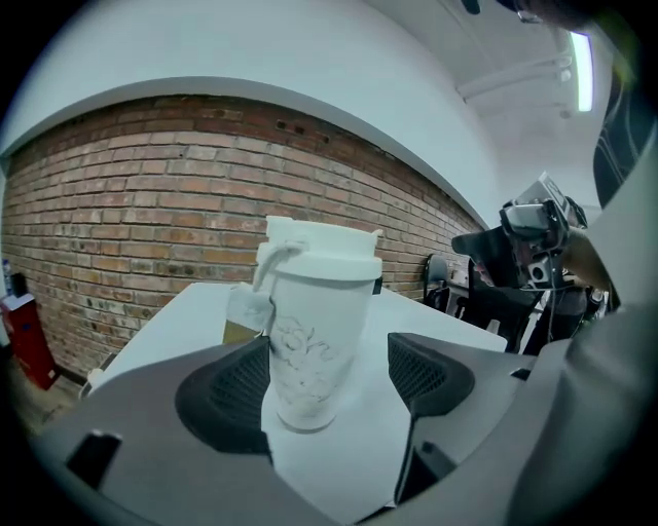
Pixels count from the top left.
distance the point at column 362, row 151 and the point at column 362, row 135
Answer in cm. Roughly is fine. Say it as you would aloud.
Nine centimetres.
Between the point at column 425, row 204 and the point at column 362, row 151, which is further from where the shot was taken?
The point at column 425, row 204.
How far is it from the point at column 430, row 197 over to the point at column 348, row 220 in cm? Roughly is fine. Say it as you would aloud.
Seventy centimetres.
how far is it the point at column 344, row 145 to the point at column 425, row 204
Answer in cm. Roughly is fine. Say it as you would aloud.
Sixty-four centimetres.
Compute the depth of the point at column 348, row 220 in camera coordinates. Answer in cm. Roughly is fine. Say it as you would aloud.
Sixty-five centimetres.
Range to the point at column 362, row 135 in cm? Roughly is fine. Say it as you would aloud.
Fifty-five centimetres.
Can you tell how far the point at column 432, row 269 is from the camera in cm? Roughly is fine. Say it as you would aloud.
Ninety centimetres.
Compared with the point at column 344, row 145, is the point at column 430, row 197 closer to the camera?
No.
